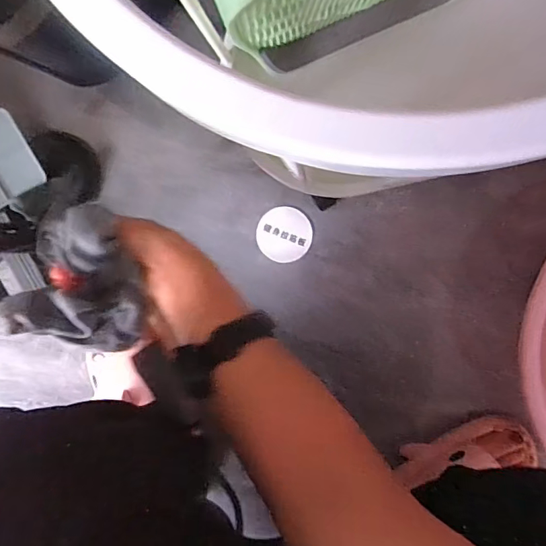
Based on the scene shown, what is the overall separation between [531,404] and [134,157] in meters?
0.517

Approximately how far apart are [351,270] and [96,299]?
0.296 metres

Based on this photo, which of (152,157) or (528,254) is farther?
(152,157)

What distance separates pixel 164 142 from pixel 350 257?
26.0cm

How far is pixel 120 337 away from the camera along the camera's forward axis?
42.6 cm

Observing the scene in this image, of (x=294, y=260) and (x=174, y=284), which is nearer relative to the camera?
(x=174, y=284)

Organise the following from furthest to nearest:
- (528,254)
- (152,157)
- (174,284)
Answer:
(152,157)
(528,254)
(174,284)

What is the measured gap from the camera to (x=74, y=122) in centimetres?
59.5

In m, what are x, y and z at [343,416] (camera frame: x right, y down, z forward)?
(0.049, 0.099, 0.333)

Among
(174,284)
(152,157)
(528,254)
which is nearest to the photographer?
(174,284)

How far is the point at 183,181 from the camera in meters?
0.569

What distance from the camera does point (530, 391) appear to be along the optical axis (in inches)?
18.75

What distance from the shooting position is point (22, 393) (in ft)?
2.056

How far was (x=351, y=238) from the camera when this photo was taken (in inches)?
22.54

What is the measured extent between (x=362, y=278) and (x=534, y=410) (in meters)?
0.223

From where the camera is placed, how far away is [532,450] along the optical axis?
56.9 cm

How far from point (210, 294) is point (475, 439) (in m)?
0.385

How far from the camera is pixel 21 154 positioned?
452 mm

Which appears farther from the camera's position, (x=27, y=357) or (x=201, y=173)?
(x=27, y=357)

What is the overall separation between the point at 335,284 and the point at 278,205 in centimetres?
11.8

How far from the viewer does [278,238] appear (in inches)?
22.90

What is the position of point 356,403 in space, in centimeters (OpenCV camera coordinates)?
(9.8, 15.2, 56.4)

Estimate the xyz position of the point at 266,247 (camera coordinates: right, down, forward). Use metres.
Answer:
(-0.008, -0.031, 0.584)
